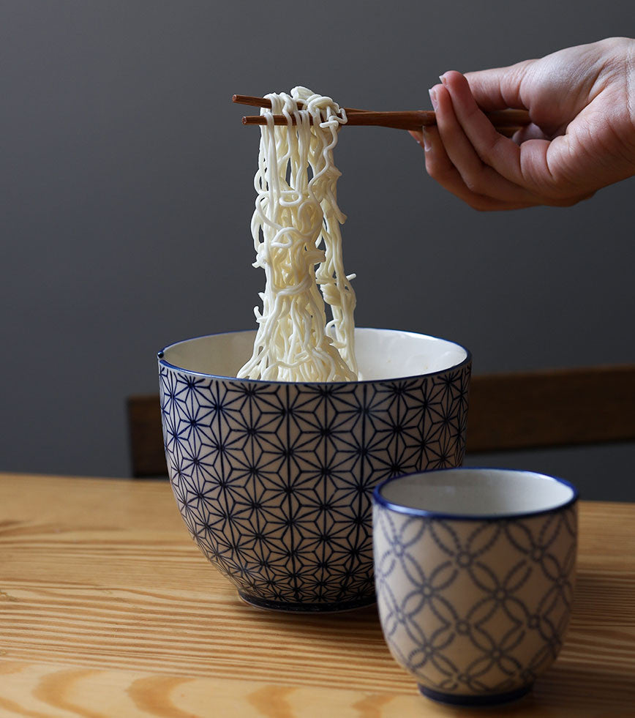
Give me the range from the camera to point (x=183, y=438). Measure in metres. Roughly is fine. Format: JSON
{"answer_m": 0.59}
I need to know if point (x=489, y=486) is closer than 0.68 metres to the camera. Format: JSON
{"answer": true}
